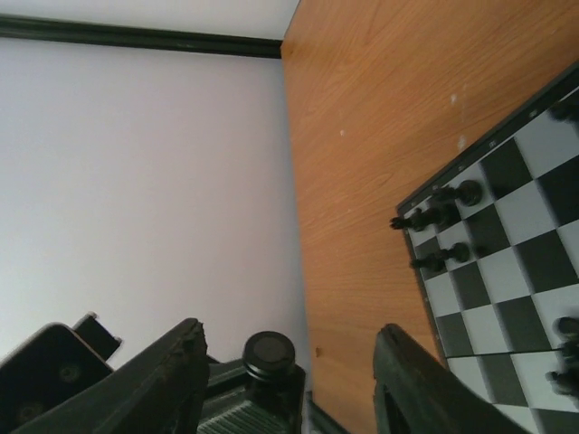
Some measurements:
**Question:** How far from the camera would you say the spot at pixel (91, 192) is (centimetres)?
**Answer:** Depth: 64.9 cm.

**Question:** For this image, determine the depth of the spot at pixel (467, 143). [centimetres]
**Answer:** Maybe 28.0 cm.

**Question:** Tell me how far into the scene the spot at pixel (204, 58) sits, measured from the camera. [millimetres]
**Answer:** 759 mm from the camera.

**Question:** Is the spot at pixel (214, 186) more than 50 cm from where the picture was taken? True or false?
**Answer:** True

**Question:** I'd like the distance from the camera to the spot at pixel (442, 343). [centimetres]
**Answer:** Close to 29.2 cm.

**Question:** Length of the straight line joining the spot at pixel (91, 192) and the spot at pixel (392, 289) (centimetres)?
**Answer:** Straight line: 55.8 cm.

